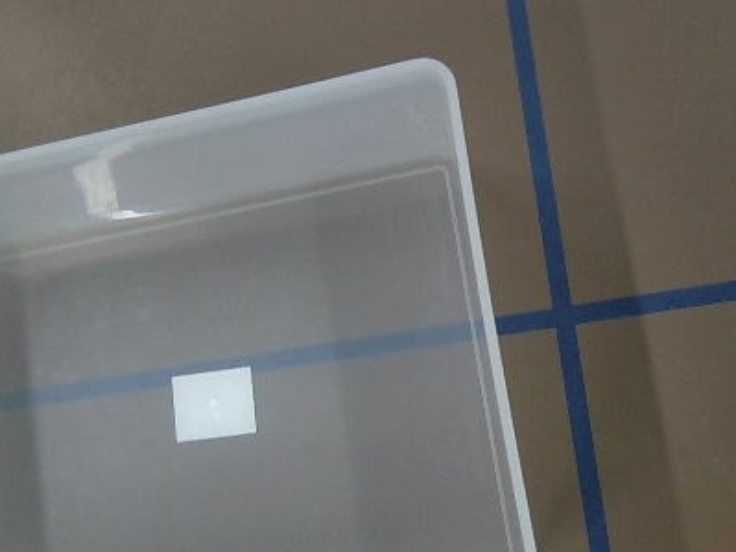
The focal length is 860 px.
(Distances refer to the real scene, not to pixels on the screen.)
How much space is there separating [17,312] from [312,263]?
172 millimetres

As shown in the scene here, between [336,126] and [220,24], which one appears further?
[220,24]

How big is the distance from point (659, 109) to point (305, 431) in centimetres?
24.7

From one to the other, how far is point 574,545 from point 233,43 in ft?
1.075

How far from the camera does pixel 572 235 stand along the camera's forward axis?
43.7 cm

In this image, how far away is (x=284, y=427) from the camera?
17.67 inches

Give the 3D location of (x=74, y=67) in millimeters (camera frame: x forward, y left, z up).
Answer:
(513, 169, 120)

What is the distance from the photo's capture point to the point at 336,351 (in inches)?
17.77

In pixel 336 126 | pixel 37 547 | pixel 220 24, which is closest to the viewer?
pixel 336 126

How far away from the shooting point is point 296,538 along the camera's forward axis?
43.8 centimetres

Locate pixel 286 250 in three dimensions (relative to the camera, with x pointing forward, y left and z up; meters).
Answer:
(0.466, 0.043, 0.014)

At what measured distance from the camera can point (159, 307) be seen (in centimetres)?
47.6

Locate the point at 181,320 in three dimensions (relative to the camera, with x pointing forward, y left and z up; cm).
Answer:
(47.2, 10.1, -2.4)

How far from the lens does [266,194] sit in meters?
0.473

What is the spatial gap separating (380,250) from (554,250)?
0.297 ft

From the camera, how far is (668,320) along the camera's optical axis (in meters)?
0.420

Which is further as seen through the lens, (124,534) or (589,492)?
(124,534)

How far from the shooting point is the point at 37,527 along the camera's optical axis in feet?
1.537

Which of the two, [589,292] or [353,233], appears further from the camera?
[353,233]

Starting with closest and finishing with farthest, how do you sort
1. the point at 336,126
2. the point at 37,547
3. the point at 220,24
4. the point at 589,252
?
the point at 336,126, the point at 589,252, the point at 37,547, the point at 220,24

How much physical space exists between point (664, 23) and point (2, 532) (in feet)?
1.464

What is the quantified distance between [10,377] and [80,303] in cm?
5.7

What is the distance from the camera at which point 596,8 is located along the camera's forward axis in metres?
0.454
